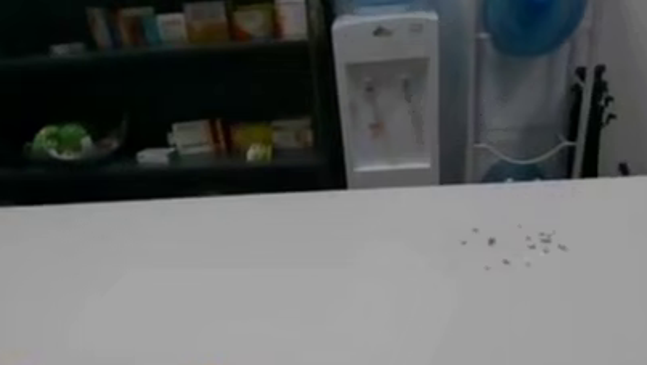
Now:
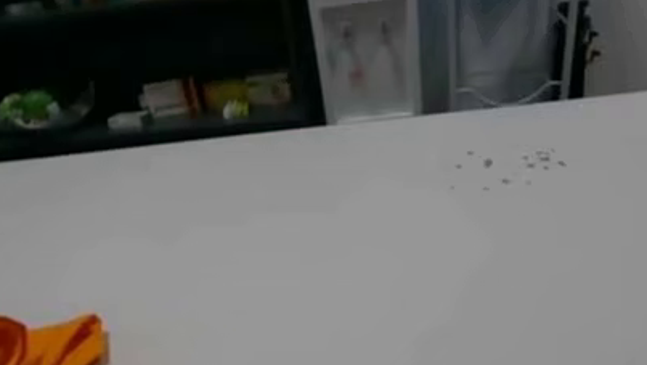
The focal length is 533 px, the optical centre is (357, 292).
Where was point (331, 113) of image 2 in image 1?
[351, 161]
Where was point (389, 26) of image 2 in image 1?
[410, 83]
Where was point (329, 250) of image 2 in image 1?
[335, 322]
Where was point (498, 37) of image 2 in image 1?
[517, 96]
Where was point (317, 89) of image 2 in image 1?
[338, 138]
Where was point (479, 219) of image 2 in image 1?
[479, 300]
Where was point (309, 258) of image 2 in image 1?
[315, 329]
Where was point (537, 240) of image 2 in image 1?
[532, 326]
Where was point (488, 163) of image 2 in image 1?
[492, 241]
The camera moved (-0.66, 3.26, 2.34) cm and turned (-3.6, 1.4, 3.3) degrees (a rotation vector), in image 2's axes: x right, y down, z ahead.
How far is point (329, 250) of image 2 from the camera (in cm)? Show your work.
Same point in image 1: (335, 322)
Lens distortion: small
Without the rotation = (335, 322) rotated by (3.6, -1.4, -3.3) degrees = (323, 290)
Shift in y = 290 − 250 = 40 px
Pixels from centre = 290 − 292 = -2 px
Depth = (focal length × move down − pixels from centre × move ahead) ÷ shift = (533 × 3.26 − (-2) × 2.34) ÷ 40 = (1737.58 − (-4.68)) ÷ 40 = 1742.26 ÷ 40 = 43.6 cm
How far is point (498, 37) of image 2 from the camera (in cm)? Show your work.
Same point in image 1: (517, 96)
Lens distortion: small
Without the rotation = (517, 96) rotated by (3.6, -1.4, -3.3) degrees = (494, 50)
Shift in y = 50 − 37 = 13 px
Pixels from centre = 50 − 292 = -242 px
Depth = (focal length × move down − pixels from centre × move ahead) ÷ shift = (533 × 3.26 − (-242) × 2.34) ÷ 13 = (1737.58 − (-566.28)) ÷ 13 = 2303.86 ÷ 13 = 177.2 cm
